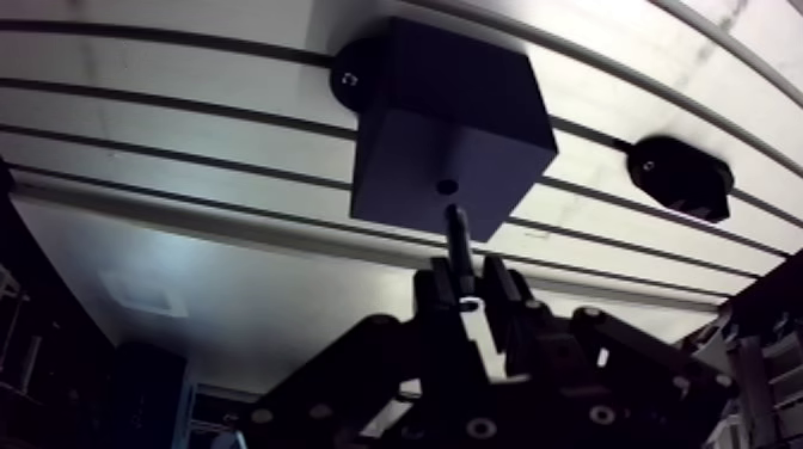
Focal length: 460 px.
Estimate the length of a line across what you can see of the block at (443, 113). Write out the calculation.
True span: about 10.0 cm
Edge pixels: (421, 231), (458, 34)
Span in the image = sqrt((458 - 421)^2 + (231 - 34)^2) = 200 px
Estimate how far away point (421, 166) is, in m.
0.193
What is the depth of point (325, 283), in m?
0.416
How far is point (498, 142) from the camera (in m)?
0.179
